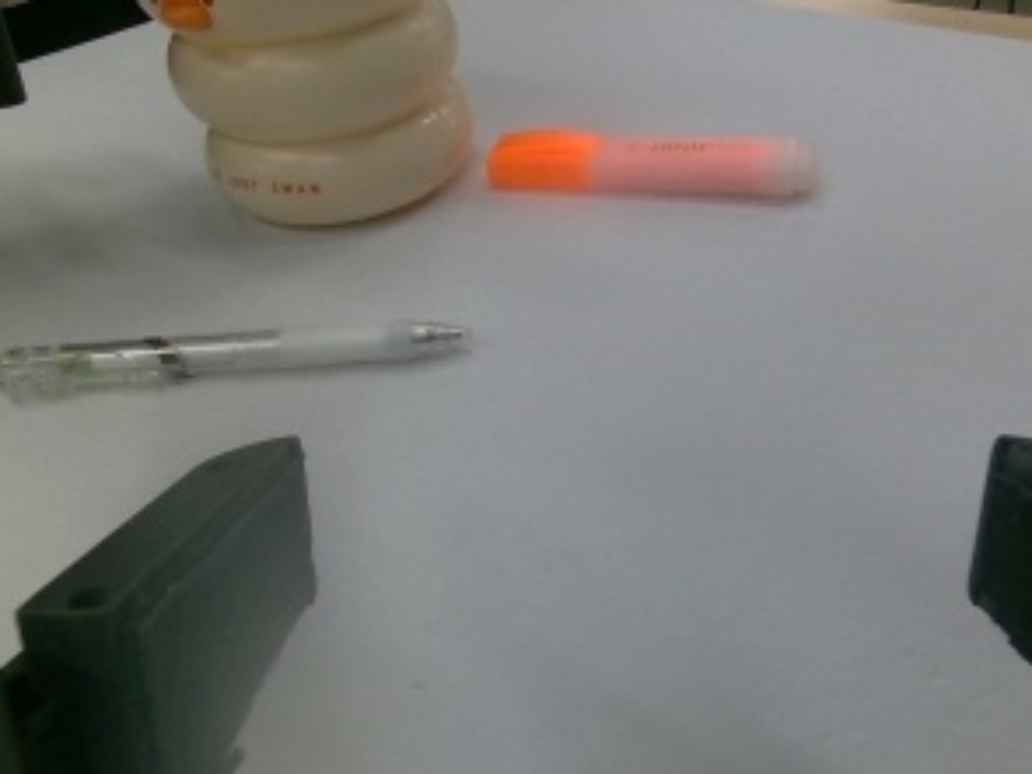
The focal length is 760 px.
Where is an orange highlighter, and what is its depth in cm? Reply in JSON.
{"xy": [543, 159], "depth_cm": 28.1}
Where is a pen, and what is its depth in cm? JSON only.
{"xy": [47, 372], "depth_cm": 22.2}
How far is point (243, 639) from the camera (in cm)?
7.5
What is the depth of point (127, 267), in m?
0.28
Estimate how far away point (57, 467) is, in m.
0.20
